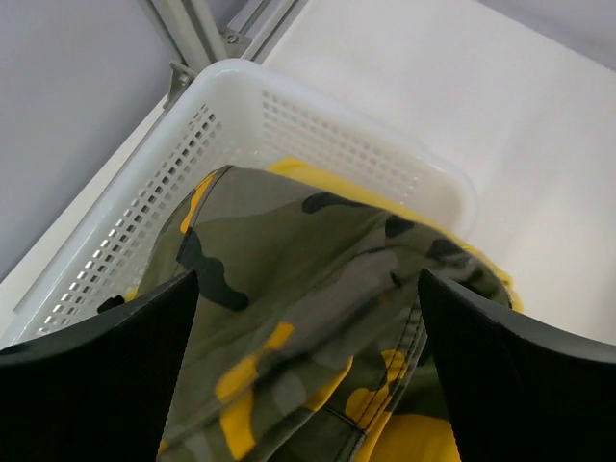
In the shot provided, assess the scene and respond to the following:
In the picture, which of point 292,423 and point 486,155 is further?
point 486,155

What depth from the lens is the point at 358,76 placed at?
0.44m

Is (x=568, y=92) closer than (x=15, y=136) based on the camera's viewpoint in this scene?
No

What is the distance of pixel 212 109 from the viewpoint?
13.16 inches

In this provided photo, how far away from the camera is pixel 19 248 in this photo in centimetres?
41.4

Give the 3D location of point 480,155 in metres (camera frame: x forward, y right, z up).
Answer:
(0.411, 0.187, 0.086)

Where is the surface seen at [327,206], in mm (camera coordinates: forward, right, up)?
(266, 12, 19)

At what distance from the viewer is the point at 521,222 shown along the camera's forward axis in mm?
392

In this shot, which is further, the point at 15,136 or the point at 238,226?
the point at 15,136

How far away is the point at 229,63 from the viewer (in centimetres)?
32.7

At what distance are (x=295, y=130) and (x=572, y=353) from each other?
1.073 ft

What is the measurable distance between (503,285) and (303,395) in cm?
13.3

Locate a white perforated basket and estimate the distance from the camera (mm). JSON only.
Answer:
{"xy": [318, 105], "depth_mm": 320}

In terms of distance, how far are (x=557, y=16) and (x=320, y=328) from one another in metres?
0.45

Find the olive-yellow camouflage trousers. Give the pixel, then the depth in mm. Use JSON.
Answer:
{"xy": [308, 279], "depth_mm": 253}

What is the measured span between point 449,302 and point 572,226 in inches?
14.08

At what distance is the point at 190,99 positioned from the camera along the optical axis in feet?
1.06

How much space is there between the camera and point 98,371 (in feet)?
0.27

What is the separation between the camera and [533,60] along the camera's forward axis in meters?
0.44
